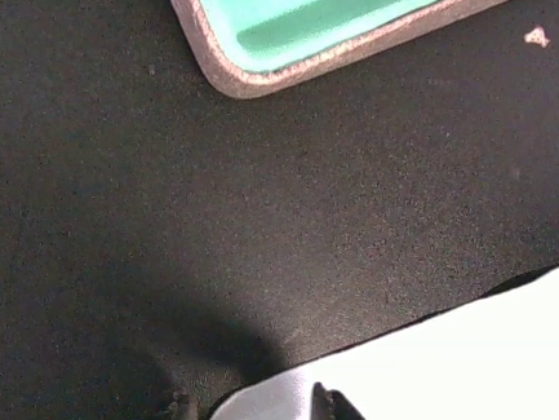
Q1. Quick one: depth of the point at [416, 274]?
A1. 4.4 inches

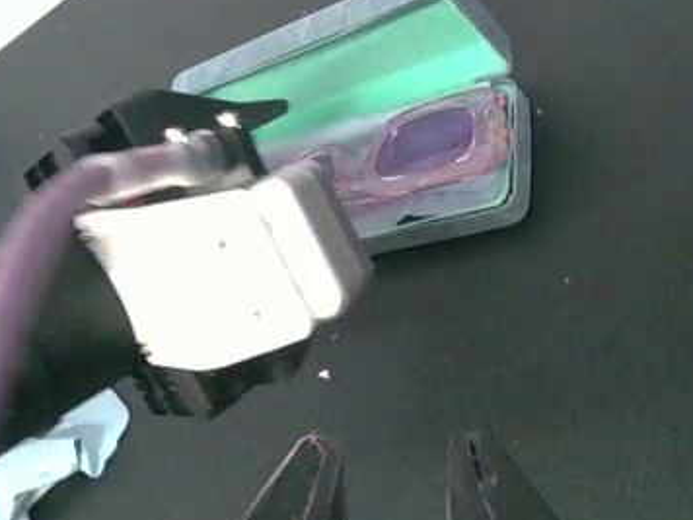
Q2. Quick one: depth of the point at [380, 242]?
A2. 13.7 inches

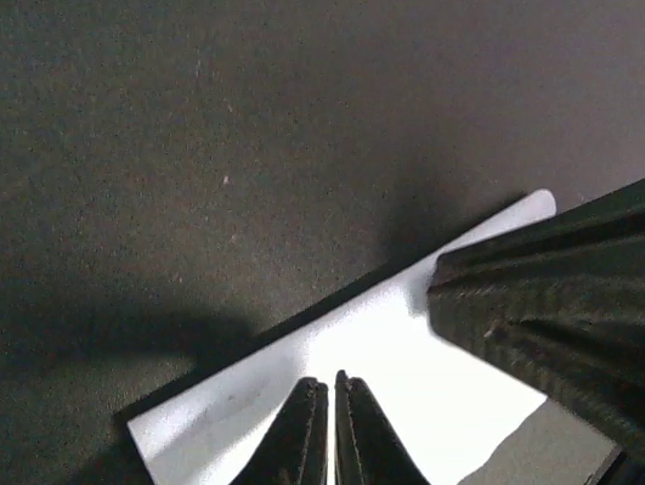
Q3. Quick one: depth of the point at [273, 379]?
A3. 4.3 inches

